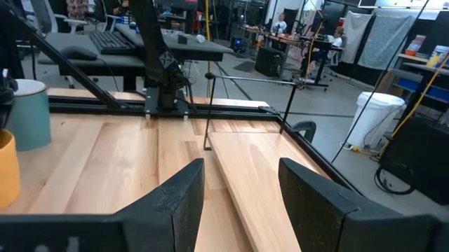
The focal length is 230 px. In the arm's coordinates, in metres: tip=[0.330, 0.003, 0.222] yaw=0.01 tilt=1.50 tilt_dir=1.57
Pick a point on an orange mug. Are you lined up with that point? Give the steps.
Orange mug: at (10, 172)
Spot straight below the gripper: below the picture
Gap right in the picture ≈ -0.290 m
Gap up in the picture ≈ 0.175 m
Picture right, in the arm's axes = (cos(yaw), sin(yaw)) = (cos(0.01), sin(0.01)) = (1.000, 0.010)
Picture up, in the arm's axes = (-sin(yaw), cos(yaw)) = (-0.010, 1.000)
Move = gap right × picture right + gap up × picture up = -0.290 × (1.000, 0.010) + 0.175 × (-0.010, 1.000) = (-0.292, 0.172) m
Goal = tip + move = (0.330, 0.003) + (-0.292, 0.172) = (0.038, 0.175) m
Length of the move = √((-0.292)² + 0.172²) = 0.339 m
Lined up (within 0.02 m)? 0.339 ≥ 0.02, so no
